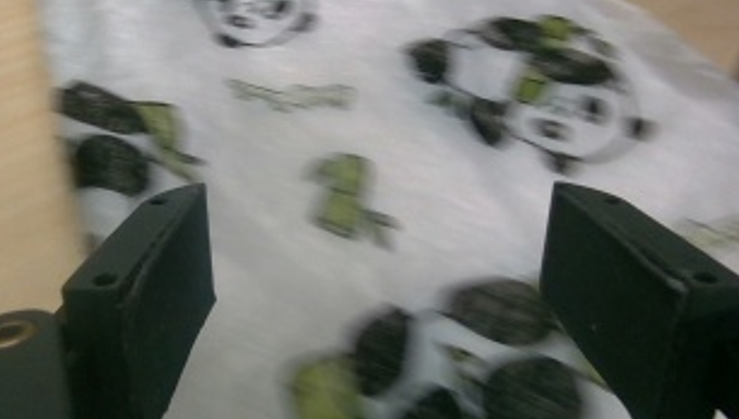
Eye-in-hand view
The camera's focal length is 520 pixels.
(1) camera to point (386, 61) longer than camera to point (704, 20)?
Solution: No.
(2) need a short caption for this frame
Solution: Gripper over panda-print material
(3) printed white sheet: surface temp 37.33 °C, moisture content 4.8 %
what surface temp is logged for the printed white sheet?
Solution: 37.33 °C
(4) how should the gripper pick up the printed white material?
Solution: Pinch a raised fold gently
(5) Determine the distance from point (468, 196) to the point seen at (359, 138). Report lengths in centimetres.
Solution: 4.0
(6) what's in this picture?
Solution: A blurry close view of white, panda-printed material with green bamboo motifs on a light wood-look surface, with dark gripper jaws on either side.
